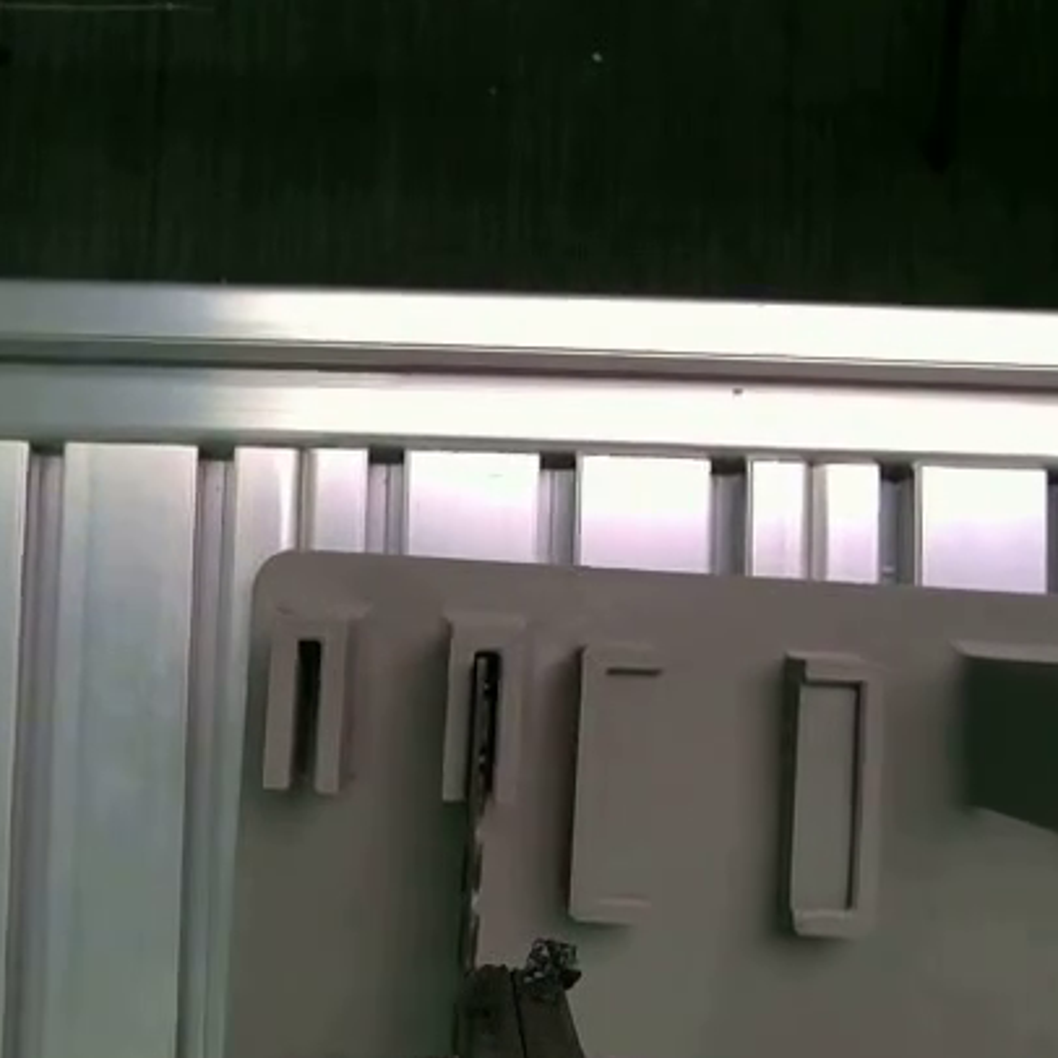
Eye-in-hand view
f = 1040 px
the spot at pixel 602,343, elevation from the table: 0.0 cm
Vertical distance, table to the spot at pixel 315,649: 2.4 cm
